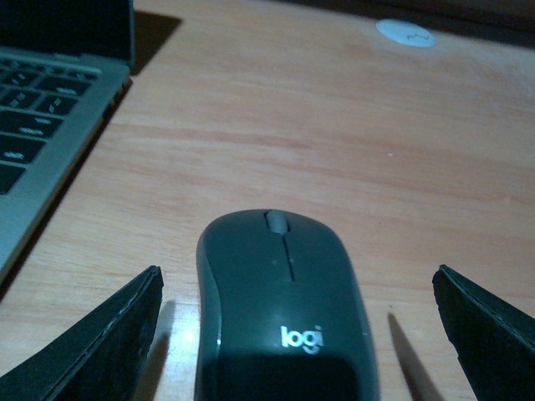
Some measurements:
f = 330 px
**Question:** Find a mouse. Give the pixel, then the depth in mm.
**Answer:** [284, 310], 94 mm

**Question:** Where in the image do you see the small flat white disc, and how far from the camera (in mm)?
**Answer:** [405, 32], 375 mm

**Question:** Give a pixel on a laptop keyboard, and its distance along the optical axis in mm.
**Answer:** [38, 134], 162 mm

